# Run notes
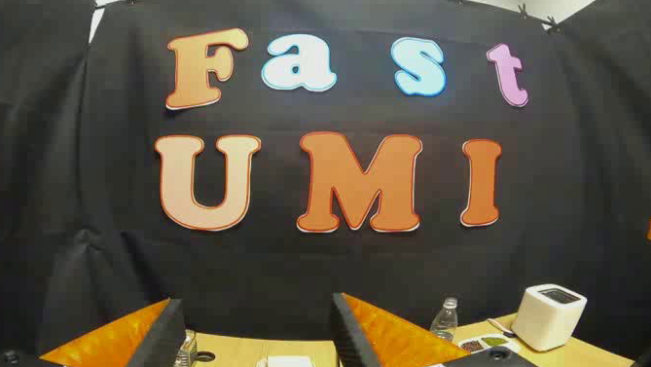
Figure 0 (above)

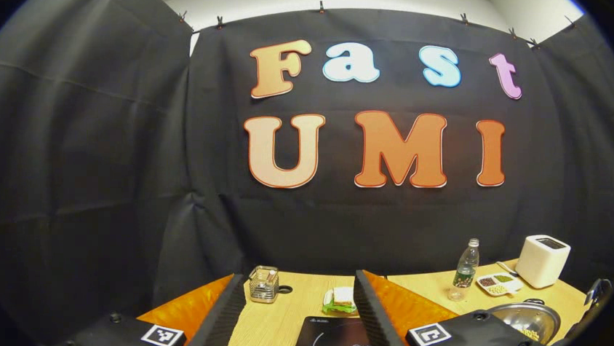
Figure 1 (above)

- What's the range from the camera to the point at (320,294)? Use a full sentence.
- From the viewpoint of this photo, the point at (320,294) is 26.2 inches away.
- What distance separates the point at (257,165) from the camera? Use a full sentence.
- Relative to the camera, the point at (257,165) sits at a depth of 33.3 inches.
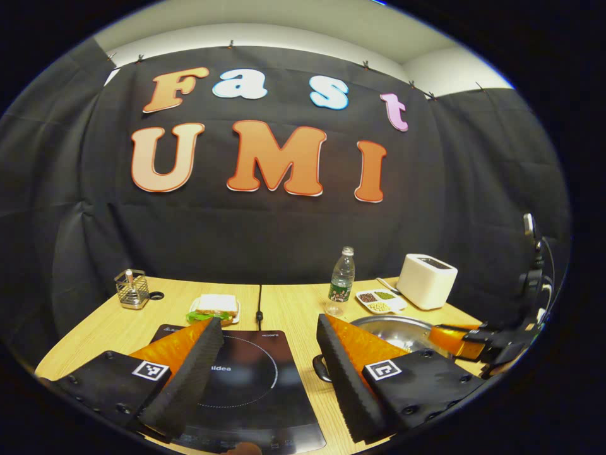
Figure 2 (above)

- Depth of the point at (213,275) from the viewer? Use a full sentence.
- The point at (213,275) is at a depth of 28.2 inches.
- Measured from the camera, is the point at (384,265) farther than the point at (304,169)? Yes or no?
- Yes
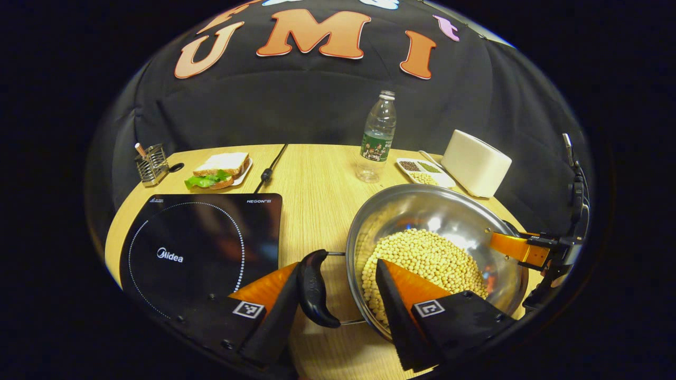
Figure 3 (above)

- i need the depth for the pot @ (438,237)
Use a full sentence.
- By my estimate, the pot @ (438,237) is 9.2 inches from the camera.
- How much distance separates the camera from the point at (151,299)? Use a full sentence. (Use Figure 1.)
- Measured from the camera, the point at (151,299) is 21.8 inches away.
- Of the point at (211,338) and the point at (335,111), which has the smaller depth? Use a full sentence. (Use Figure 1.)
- Between the point at (211,338) and the point at (335,111), the one more in the foreground is the point at (211,338).
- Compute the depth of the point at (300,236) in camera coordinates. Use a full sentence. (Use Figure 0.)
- In camera coordinates, the point at (300,236) has a depth of 30.5 inches.
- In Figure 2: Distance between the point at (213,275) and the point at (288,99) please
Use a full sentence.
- The distance from the point at (213,275) to the point at (288,99) is 33.1 inches.
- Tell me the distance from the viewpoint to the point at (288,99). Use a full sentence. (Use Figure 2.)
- The camera is separated from the point at (288,99) by 25.0 inches.
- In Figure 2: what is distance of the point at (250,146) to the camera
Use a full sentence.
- The point at (250,146) is at a depth of 25.0 inches.
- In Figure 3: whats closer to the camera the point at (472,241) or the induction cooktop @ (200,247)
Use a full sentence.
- Comparing how far the point at (472,241) and the induction cooktop @ (200,247) are from the camera, the nearer is the induction cooktop @ (200,247).
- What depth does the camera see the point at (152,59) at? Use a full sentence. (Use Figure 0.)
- In camera coordinates, the point at (152,59) has a depth of 31.4 inches.
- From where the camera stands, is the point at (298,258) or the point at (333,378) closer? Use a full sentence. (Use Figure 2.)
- Between the point at (298,258) and the point at (333,378), the one that comes first in depth is the point at (333,378).
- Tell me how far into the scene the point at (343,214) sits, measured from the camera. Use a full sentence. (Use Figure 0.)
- The distance from the camera to the point at (343,214) is 30.5 inches.
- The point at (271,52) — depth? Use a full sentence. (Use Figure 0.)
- By my estimate, the point at (271,52) is 32.3 inches from the camera.
